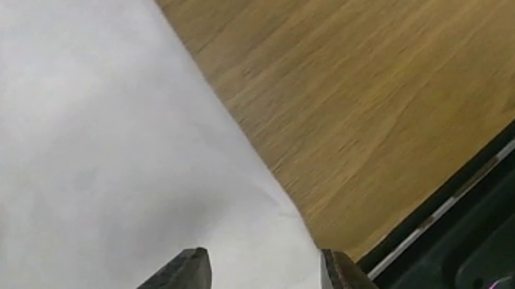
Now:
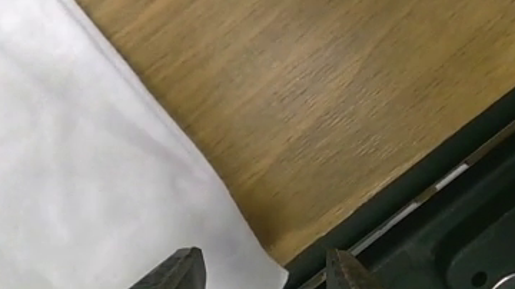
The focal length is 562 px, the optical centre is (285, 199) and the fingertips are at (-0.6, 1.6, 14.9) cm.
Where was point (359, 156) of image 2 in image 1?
[393, 191]
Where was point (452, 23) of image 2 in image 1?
[456, 90]
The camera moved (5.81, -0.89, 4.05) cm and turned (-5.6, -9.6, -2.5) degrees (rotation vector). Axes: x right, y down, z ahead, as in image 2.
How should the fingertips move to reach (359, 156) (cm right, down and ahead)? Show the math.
In image 1: (393, 191)
Lens distortion: small
Corrected for the turn = (393, 191) rotated by (5.6, 9.6, 2.5) degrees = (497, 141)
Parallax in x = 497 − 359 = 138 px
Pixels from centre = 497 − 285 = 212 px
Depth = (focal length × move right − pixels from centre × move ahead) / parallax = (562 × 5.81 − 212 × 4.05) / 138 = (3265.22 − 858.6) / 138 = 2406.62 / 138 = 17.4 cm
Right of the camera = (x − centre x) × depth / focal length = (359 − 285) × 17.4 / 562 = 2.3 cm
Down from the camera = (y − centre y) × depth / focal length = (156 − 199) × 17.4 / 562 = -1.3 cm
From the fingertips = (right, down, depth) − fingertips = (2.3, -1.3, 17.4) − (-0.6, 1.6, 14.9) = (2.9, -2.9, 2.5) cm
Would closing now pinch that exact spot? no
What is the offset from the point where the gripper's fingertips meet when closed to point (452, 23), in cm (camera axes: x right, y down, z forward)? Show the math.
In image 1: (456, 90)
Lens distortion: small
Corrected for the turn = (456, 90) rotated by (5.6, 9.6, 2.5) degrees = (578, 32)
Parallax in x = 578 − 452 = 126 px
Pixels from centre = 578 − 285 = 293 px
Depth = (focal length × move right − pixels from centre × move ahead) / parallax = (562 × 5.81 − 293 × 4.05) / 126 = (3265.22 − 1186.65) / 126 = 2078.57 / 126 = 16.5 cm
Right of the camera = (x − centre x) × depth / focal length = (452 − 285) × 16.5 / 562 = 4.9 cm
Down from the camera = (y − centre y) × depth / focal length = (23 − 199) × 16.5 / 562 = -5.2 cm
From the fingertips = (right, down, depth) − fingertips = (4.9, -5.2, 16.5) − (-0.6, 1.6, 14.9) = (5.5, -6.8, 1.6) cm
Would closing now pinch that exact spot? no
